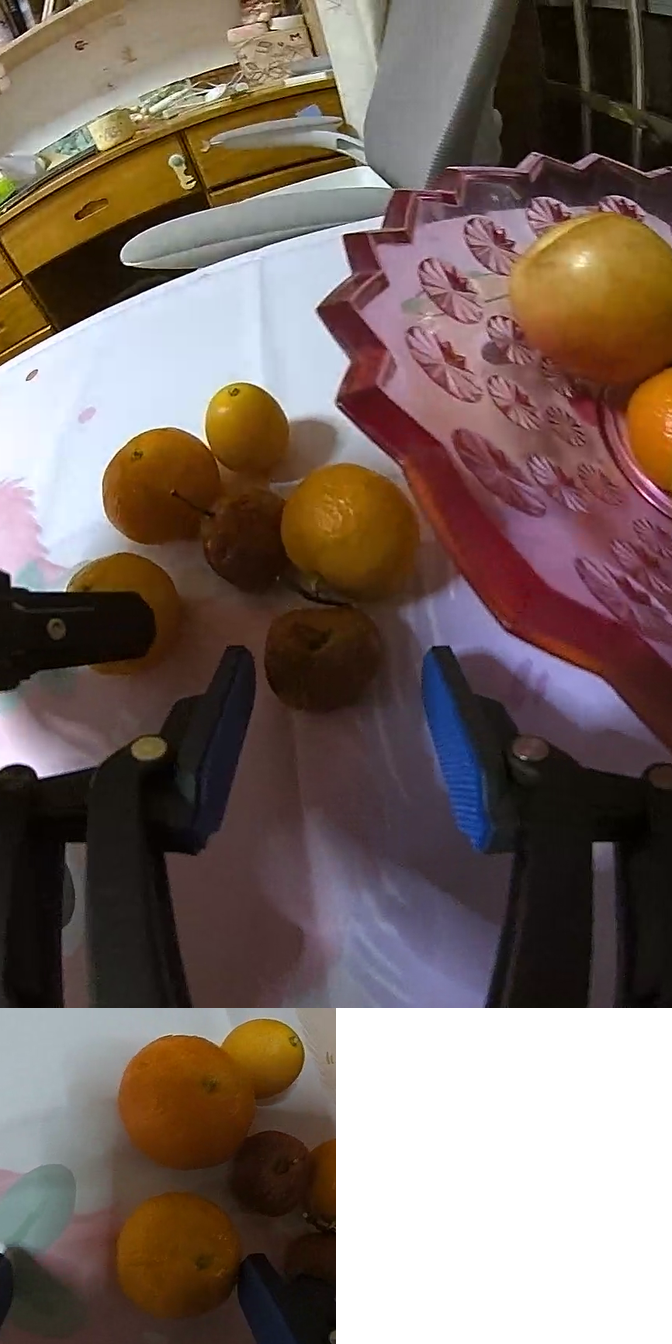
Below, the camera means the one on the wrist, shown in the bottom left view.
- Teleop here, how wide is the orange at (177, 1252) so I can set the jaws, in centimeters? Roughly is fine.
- 4 centimetres
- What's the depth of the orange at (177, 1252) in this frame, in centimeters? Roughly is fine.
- 11 centimetres
